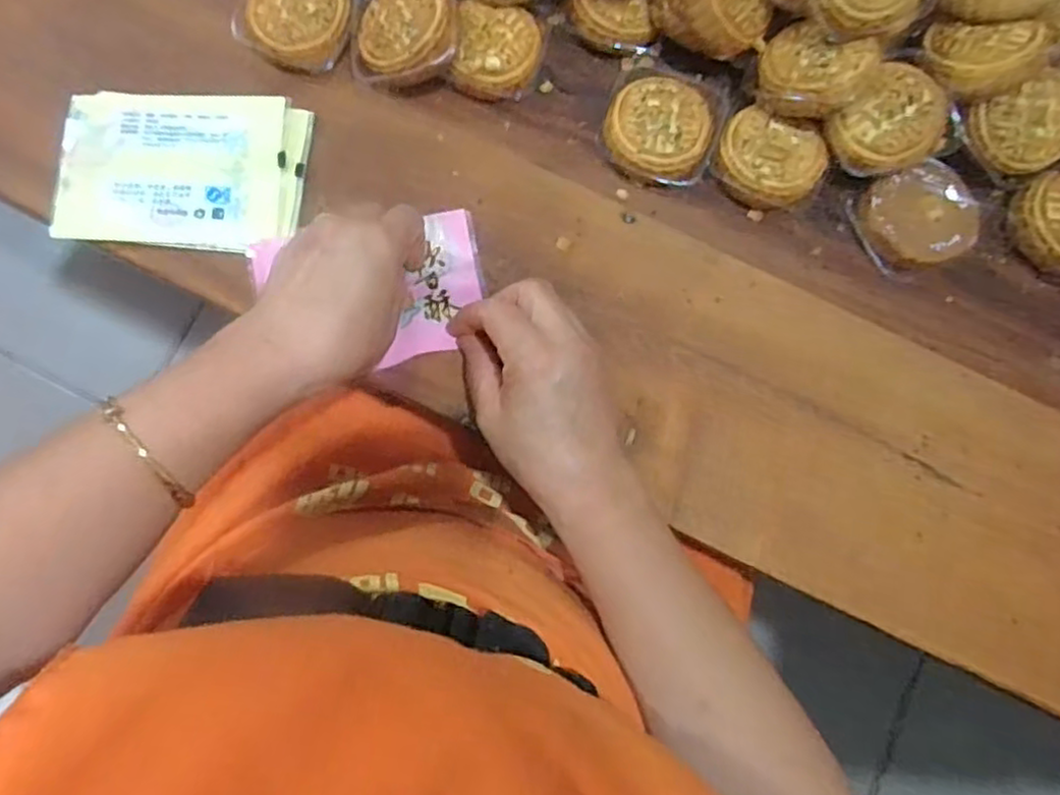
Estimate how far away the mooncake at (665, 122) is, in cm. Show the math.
Opposite edges: (601, 129), (715, 129)
Actual size ≈ 7.5 cm
Size in pixels = 715 - 601 = 114 px
Focal length ≈ 710 px
Depth = focal length * actual size / size in pixels = 710 * 7.5 / 114 = 46.7 cm
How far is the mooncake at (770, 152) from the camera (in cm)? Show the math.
Opposite edges: (717, 141), (822, 181)
Actual size ≈ 7.4 cm
Size in pixels = sqrt((822 - 717)^2 + (181 - 141)^2) = 112 px
Depth = focal length * actual size / size in pixels = 710 * 7.4 / 112 = 46.9 cm
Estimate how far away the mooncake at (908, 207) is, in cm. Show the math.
Opposite edges: (851, 216), (981, 216)
Actual size ≈ 8.4 cm
Size in pixels = 981 - 851 = 130 px
Depth = focal length * actual size / size in pixels = 710 * 8.4 / 130 = 45.9 cm
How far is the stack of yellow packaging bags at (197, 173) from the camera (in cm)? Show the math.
Opposite edges: (59, 154), (305, 176)
Actual size ≈ 16.1 cm
Size in pixels = sqrt((305 - 59)^2 + (176 - 154)^2) = 247 px
Depth = focal length * actual size / size in pixels = 710 * 16.1 / 247 = 46.3 cm
